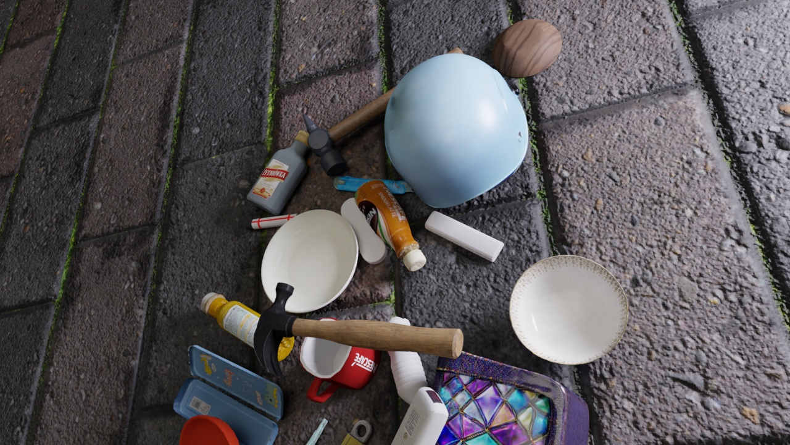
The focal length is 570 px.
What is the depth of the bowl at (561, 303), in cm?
74.4
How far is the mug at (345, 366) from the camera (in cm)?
82.4
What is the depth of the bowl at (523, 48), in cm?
96.6
